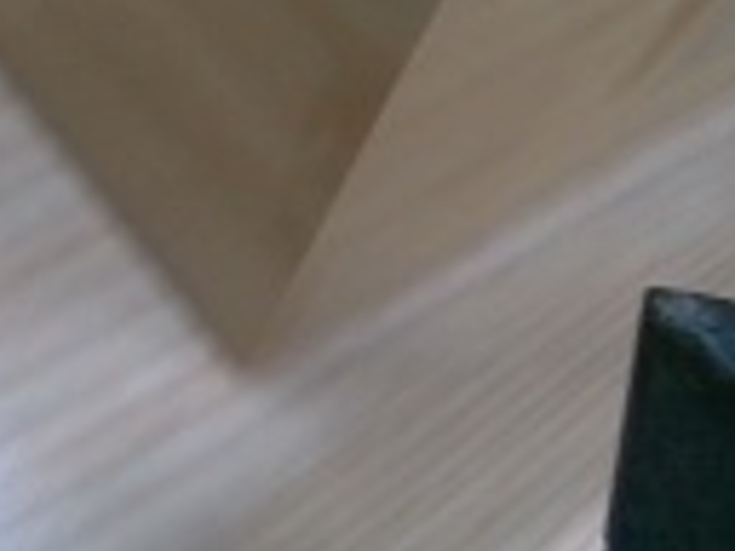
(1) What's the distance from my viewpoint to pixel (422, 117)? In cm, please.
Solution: That's 11.9 cm.
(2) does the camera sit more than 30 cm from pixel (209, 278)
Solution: no
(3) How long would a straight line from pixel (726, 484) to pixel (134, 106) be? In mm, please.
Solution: About 75 mm apart.
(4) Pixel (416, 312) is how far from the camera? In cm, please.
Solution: Estimated at 15.7 cm.
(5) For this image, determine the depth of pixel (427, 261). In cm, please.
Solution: Around 15.6 cm.
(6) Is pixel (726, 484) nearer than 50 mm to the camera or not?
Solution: no
